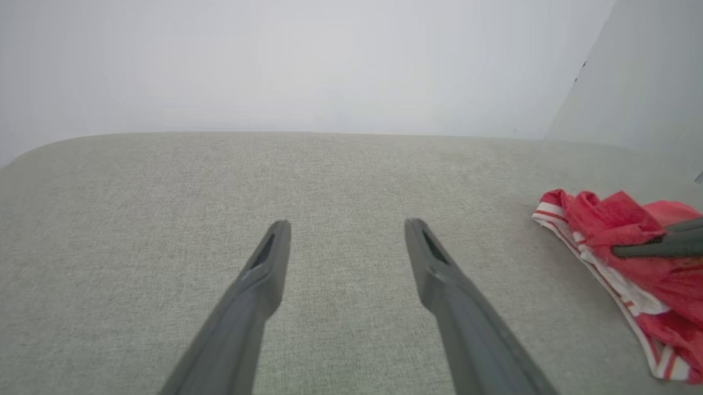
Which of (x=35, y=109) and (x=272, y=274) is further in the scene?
(x=35, y=109)

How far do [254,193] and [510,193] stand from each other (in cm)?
28.2

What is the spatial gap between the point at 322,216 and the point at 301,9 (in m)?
0.387

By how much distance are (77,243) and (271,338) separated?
0.184 metres

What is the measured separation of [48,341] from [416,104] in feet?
2.067

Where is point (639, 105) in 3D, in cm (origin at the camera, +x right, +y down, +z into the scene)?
(76.2, -24.3, 72.8)

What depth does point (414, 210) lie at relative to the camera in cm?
29.0

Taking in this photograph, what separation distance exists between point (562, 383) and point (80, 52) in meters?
0.705

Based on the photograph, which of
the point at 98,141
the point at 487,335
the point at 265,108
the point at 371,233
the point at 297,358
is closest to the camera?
the point at 487,335

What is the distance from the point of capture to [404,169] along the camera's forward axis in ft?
1.159

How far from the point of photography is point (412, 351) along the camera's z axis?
0.616 feet

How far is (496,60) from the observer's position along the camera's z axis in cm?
60.1

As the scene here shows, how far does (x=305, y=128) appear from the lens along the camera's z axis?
0.592 m

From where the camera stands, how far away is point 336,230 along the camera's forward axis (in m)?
0.258

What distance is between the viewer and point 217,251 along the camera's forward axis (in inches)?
9.05

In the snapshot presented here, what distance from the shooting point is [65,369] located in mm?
158

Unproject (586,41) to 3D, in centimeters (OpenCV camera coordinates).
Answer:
(53.3, -35.3, 62.2)

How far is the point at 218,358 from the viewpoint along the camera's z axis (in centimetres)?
5.7

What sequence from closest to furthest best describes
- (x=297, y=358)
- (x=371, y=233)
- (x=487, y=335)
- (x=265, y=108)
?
(x=487, y=335) → (x=297, y=358) → (x=371, y=233) → (x=265, y=108)

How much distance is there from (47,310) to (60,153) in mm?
254

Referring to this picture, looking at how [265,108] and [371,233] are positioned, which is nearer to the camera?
[371,233]

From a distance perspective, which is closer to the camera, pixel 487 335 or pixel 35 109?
pixel 487 335

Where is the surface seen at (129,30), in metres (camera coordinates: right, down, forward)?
(-0.348, -0.262, 0.423)
